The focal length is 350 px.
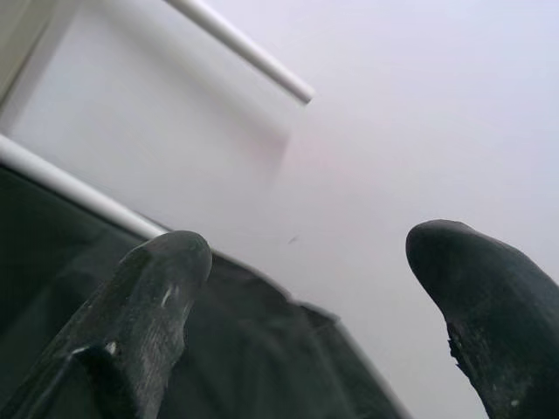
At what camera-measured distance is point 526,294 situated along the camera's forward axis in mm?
63

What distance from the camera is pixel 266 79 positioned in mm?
606

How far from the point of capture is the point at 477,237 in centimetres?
8.0

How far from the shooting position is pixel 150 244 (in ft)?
0.259

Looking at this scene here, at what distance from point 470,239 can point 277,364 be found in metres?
0.351

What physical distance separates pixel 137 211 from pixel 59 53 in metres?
0.270

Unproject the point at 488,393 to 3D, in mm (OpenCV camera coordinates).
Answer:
(41, 37, 68)

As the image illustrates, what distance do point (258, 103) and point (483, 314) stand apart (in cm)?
57.8

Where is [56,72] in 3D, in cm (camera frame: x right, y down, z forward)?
(-34.6, -20.5, 55.1)

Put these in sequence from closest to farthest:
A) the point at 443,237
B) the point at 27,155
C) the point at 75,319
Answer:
the point at 75,319, the point at 443,237, the point at 27,155

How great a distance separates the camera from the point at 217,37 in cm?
55.6

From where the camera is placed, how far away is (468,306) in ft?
0.246

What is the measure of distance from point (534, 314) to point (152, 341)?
0.068 metres

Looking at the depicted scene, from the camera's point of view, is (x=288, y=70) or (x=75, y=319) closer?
(x=75, y=319)

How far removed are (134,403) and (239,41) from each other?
578mm

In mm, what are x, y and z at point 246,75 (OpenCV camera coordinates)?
(-53, -217, 596)

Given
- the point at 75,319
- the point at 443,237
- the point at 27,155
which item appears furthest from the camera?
the point at 27,155

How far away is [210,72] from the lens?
58.4 cm

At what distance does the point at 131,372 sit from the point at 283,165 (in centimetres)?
59.5

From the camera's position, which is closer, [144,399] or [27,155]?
[144,399]

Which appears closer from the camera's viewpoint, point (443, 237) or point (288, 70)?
point (443, 237)

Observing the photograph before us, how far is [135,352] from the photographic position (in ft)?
0.198

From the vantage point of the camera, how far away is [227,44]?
562mm
